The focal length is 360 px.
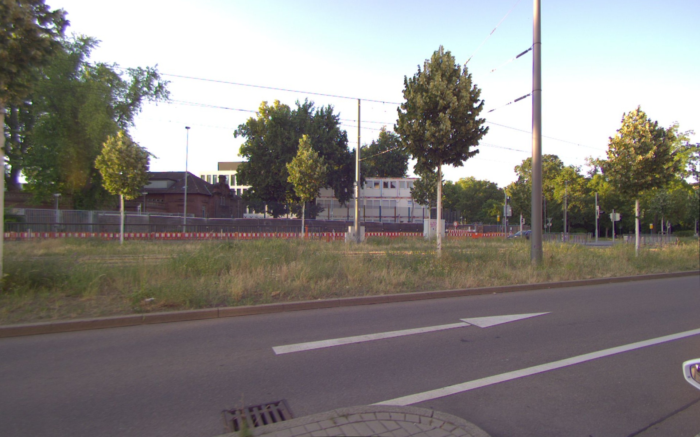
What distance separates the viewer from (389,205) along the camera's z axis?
53.8m

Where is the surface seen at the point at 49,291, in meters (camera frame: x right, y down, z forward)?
(-5.41, 1.20, 6.40)

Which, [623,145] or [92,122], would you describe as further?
[92,122]

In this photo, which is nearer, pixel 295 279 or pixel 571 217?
pixel 295 279

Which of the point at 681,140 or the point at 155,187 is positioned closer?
the point at 155,187

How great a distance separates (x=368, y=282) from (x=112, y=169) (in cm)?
1699

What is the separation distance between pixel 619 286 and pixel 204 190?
193 feet

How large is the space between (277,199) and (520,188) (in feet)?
155

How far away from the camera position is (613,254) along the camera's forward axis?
13038 millimetres

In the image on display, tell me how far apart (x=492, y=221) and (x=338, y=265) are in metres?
59.6

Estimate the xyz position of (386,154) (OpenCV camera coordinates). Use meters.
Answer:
(6.08, -11.54, 64.44)

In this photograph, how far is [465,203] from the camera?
3148 inches

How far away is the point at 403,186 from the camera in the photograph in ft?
177

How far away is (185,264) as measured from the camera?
8751 mm

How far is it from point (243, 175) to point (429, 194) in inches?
1633

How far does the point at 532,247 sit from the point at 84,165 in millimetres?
45848

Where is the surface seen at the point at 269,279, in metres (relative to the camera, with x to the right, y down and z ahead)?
(-1.53, 1.04, 6.60)

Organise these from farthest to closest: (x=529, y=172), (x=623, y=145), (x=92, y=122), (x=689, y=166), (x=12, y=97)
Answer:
(x=689, y=166) > (x=92, y=122) > (x=623, y=145) > (x=529, y=172) > (x=12, y=97)

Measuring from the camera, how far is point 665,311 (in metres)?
6.40

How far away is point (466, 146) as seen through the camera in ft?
33.8

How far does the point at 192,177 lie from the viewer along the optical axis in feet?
199

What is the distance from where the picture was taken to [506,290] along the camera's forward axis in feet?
25.7

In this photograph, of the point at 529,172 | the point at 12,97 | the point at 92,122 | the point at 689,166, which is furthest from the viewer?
the point at 689,166
